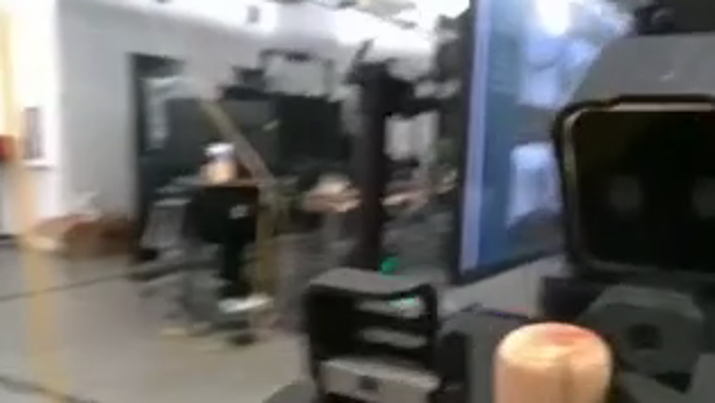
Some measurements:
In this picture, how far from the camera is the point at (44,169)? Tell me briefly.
The camera is 6.37 metres from the point at (44,169).

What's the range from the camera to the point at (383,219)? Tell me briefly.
It's about 1.09 metres away.

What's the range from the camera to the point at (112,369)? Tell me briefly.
Approximately 3.97 metres.

